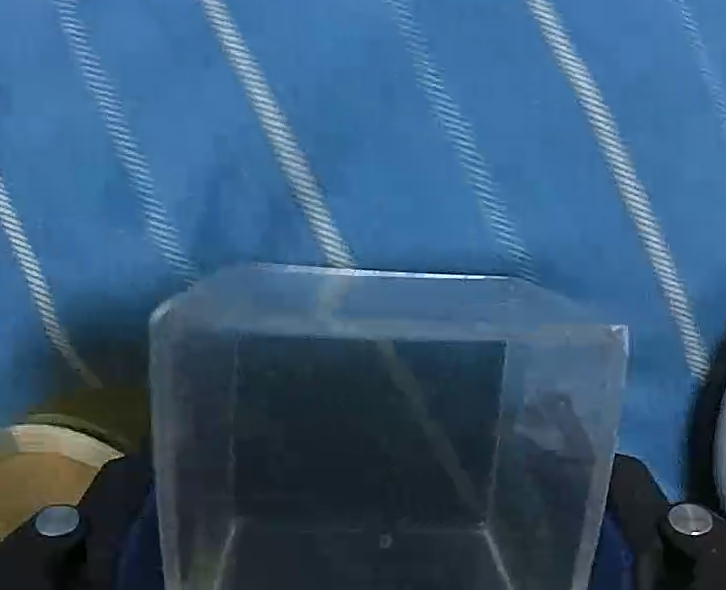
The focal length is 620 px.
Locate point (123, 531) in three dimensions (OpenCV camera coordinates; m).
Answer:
(-0.035, 0.036, 0.081)

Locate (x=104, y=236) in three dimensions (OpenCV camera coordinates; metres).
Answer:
(-0.056, -0.012, 0.125)

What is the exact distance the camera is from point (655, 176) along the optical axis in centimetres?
12.9

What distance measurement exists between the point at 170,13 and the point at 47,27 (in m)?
0.03

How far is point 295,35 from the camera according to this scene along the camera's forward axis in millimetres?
121

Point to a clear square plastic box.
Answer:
[385, 477]

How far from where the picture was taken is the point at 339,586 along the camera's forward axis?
10.4 centimetres

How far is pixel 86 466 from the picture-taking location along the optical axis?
107mm

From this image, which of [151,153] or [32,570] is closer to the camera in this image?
[32,570]

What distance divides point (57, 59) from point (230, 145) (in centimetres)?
4.7

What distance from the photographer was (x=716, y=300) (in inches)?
5.28

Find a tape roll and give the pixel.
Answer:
(25, 487)

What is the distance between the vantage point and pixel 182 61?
121 mm

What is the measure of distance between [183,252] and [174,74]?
39 millimetres

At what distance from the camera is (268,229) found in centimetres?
12.6

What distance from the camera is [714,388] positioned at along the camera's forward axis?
137mm

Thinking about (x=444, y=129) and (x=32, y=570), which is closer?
(x=32, y=570)

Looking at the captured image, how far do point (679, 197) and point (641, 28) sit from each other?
4.2 centimetres
